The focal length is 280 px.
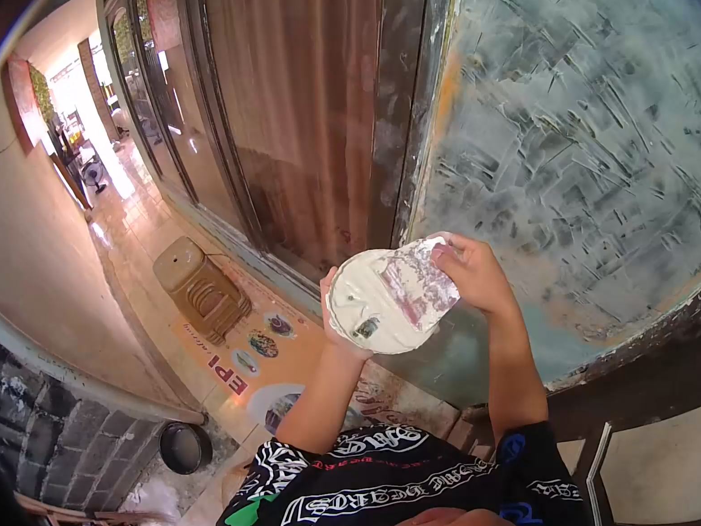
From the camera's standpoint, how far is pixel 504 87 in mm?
270

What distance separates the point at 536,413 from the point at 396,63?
1.903 ft

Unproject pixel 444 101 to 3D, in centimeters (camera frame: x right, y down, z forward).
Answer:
(13.7, -24.3, 34.6)

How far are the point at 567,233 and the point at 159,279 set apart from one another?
1.58 metres

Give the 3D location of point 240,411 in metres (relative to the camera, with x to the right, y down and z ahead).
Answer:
(-0.648, 0.849, 1.341)

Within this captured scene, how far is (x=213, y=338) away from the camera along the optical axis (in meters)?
1.50

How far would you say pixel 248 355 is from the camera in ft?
5.02

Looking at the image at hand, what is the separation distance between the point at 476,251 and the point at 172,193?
92.13 inches

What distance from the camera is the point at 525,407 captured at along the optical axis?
305 mm

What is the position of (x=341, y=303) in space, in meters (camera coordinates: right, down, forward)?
(-0.012, 0.055, 0.376)

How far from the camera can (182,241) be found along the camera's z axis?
4.242 feet

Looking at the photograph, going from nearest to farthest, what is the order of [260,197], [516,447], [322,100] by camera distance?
1. [516,447]
2. [322,100]
3. [260,197]

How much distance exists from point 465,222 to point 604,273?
29.0cm

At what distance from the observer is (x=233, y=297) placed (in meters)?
1.53

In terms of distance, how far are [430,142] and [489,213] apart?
0.524 feet

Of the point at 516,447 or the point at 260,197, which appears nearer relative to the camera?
the point at 516,447

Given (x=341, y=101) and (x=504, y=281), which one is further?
(x=341, y=101)

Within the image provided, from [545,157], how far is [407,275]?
0.890ft

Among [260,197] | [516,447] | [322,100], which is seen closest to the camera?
[516,447]

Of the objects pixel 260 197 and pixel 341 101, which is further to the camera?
pixel 260 197

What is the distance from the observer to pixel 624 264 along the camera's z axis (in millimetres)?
292

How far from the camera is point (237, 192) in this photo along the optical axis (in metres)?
1.06

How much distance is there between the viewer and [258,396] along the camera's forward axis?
1.39 metres
